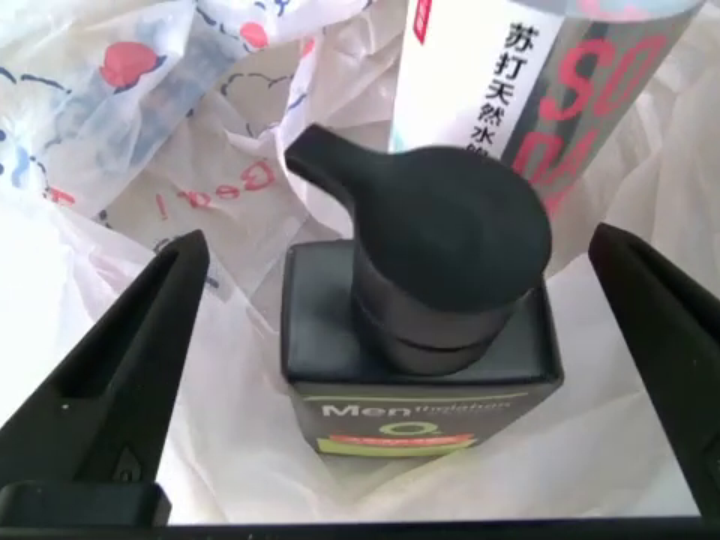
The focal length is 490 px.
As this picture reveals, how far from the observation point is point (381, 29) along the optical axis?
215 mm

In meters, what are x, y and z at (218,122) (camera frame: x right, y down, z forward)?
(-0.069, -0.071, 0.235)

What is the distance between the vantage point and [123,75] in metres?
0.202

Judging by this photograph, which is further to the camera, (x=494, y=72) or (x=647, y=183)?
(x=647, y=183)

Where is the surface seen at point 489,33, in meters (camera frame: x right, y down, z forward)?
(0.023, -0.042, 0.086)

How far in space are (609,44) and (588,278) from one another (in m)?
0.116

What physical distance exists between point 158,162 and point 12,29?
7.0 centimetres

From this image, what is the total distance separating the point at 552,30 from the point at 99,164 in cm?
18.7

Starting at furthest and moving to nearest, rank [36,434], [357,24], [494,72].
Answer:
[357,24]
[494,72]
[36,434]

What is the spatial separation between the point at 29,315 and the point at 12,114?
9.9 cm

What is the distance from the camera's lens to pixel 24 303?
133 millimetres

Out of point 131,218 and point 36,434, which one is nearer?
point 36,434

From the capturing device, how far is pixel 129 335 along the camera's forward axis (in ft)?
0.287

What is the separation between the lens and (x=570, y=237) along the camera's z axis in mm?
203

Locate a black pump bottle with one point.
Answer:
[422, 300]

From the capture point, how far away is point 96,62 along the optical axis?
202 mm

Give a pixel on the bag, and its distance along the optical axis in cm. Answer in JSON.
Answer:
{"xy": [59, 135], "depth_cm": 19.5}

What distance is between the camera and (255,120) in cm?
24.3

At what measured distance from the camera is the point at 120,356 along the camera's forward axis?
84mm
